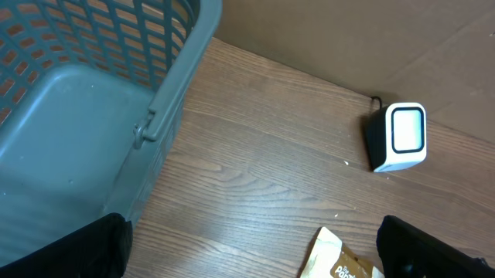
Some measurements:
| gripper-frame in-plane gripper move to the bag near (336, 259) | right: 15 cm / down: 31 cm |
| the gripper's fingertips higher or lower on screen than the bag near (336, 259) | higher |
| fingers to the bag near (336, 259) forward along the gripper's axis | 23 cm |
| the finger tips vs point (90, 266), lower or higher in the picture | higher |
